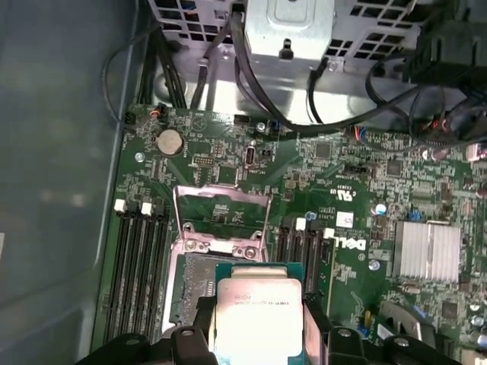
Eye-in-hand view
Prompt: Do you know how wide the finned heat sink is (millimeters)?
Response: 47

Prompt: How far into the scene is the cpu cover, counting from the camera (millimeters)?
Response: 229

